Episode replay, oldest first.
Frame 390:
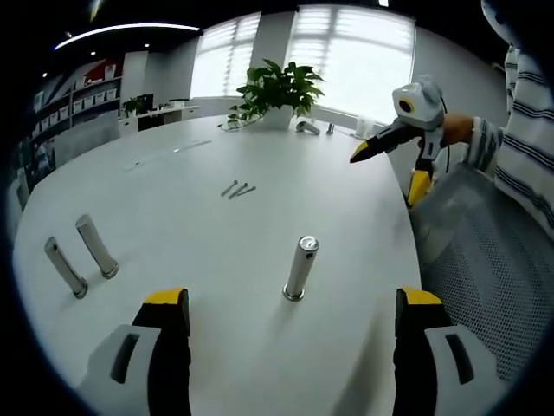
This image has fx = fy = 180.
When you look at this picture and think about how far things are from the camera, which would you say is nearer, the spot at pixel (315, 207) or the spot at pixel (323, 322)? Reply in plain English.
Weighing the spot at pixel (315, 207) against the spot at pixel (323, 322) for camera distance, the nearer is the spot at pixel (323, 322).
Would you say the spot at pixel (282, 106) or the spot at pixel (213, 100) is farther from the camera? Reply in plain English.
From the camera's viewpoint, the farther of the spot at pixel (282, 106) and the spot at pixel (213, 100) is the spot at pixel (213, 100).
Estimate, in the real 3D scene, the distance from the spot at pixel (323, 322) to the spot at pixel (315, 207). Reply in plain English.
From the spot at pixel (323, 322) to the spot at pixel (315, 207) it is 176 millimeters.
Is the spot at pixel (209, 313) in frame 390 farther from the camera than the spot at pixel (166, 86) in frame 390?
No
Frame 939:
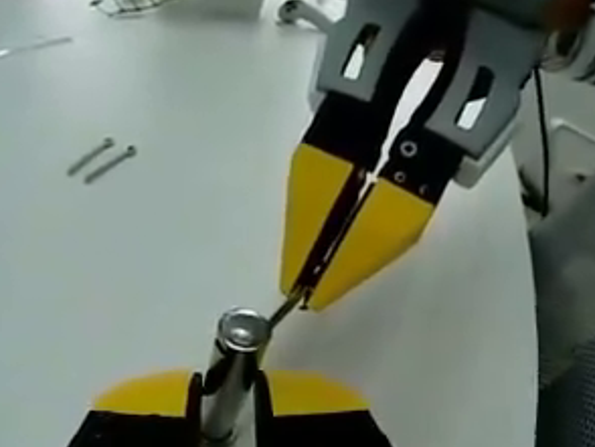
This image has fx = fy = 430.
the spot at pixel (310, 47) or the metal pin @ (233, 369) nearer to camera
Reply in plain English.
The spot at pixel (310, 47) and the metal pin @ (233, 369) differ in depth, and the closer of them is the metal pin @ (233, 369).
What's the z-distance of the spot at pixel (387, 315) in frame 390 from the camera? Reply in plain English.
The camera is separated from the spot at pixel (387, 315) in frame 390 by 137 millimeters.
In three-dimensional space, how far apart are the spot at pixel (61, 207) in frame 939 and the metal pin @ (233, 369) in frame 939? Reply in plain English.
The spot at pixel (61, 207) in frame 939 and the metal pin @ (233, 369) in frame 939 are 163 millimeters apart.
